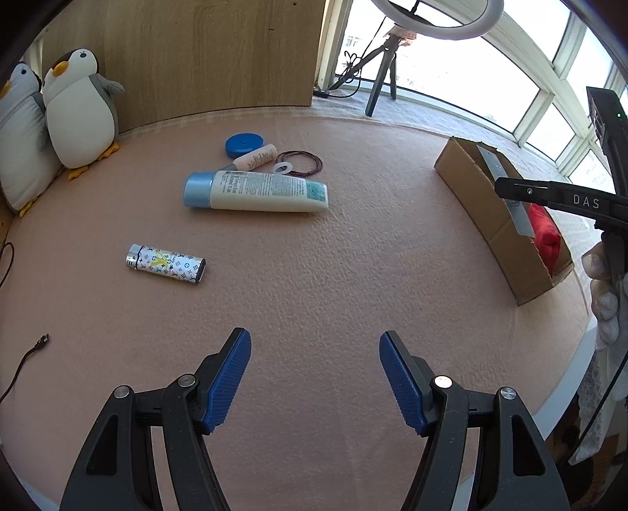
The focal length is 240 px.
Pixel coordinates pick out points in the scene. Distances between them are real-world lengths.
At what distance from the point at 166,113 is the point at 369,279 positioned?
0.429 metres

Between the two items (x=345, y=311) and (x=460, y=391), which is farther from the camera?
(x=345, y=311)

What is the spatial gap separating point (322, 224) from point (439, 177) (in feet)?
0.752

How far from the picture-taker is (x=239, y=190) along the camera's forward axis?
208mm

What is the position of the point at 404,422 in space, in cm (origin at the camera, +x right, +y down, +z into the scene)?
(7.1, 12.4, 15.5)

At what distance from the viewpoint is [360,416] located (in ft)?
0.511

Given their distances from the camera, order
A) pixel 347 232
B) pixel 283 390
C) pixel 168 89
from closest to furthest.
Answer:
pixel 283 390 → pixel 347 232 → pixel 168 89

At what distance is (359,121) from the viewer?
36.9 centimetres

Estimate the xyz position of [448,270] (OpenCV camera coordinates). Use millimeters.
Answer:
(146, 3, 237)

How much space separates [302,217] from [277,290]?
0.082m

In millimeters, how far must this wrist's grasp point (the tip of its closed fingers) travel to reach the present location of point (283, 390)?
65

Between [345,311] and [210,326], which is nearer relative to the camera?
[210,326]

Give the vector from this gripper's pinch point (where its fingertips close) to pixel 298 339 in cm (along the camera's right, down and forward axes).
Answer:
(-1.2, 2.0, 4.9)

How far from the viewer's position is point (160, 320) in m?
0.165

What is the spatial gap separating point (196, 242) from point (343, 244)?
140 millimetres

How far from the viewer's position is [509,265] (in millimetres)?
240

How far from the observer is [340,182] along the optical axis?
0.893 ft

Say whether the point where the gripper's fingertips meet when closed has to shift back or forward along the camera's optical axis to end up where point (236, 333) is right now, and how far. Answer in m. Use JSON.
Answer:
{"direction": "back", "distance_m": 0.027}

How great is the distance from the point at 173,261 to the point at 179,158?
16.9 centimetres

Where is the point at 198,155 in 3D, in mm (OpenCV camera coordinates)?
(-154, -147, 265)

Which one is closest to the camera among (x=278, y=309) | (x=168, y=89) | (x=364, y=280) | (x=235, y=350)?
(x=235, y=350)

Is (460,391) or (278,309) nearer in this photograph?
(460,391)

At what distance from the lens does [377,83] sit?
13.93 inches

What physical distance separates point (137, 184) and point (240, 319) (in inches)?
8.82

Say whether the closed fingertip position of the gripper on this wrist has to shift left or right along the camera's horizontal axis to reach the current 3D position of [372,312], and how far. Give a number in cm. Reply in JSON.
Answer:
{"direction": "right", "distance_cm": 4.9}

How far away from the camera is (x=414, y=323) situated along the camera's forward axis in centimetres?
20.0

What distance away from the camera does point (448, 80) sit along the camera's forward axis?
480 mm
